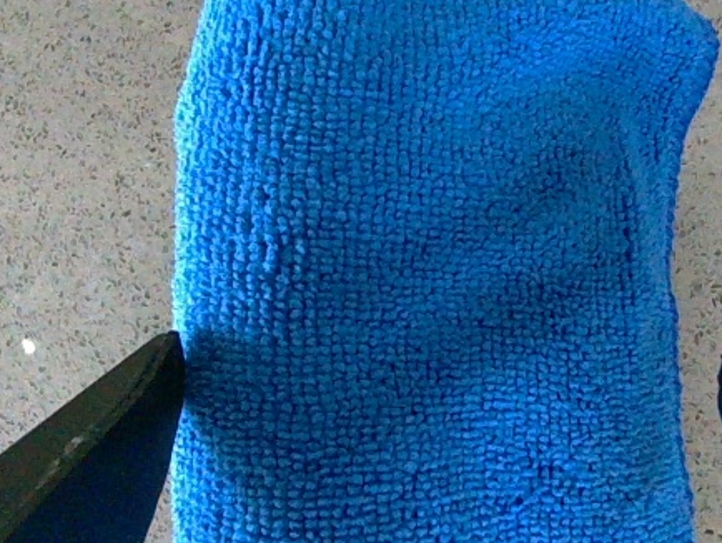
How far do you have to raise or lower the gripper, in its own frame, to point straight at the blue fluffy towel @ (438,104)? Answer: Up by 1.2 inches.
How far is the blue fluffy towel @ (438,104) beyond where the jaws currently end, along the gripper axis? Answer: Approx. 1.2 inches.
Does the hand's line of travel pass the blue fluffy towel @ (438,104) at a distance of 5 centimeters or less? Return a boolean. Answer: True
